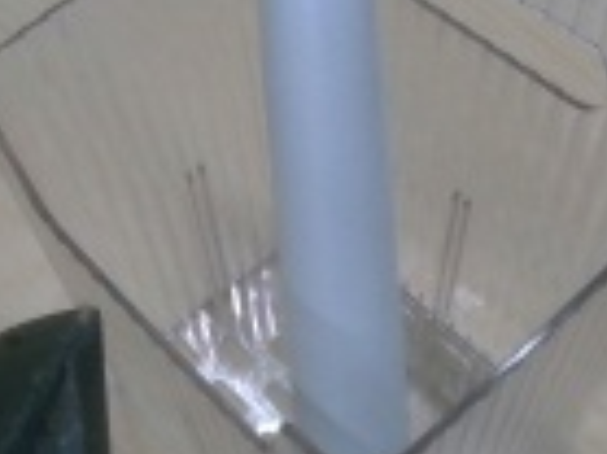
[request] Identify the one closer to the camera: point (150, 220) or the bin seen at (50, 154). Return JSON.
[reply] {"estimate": "bin seen at (50, 154)"}
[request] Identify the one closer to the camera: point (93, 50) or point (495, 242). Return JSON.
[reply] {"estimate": "point (93, 50)"}
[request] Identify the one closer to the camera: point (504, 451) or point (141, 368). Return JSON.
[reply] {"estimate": "point (504, 451)"}
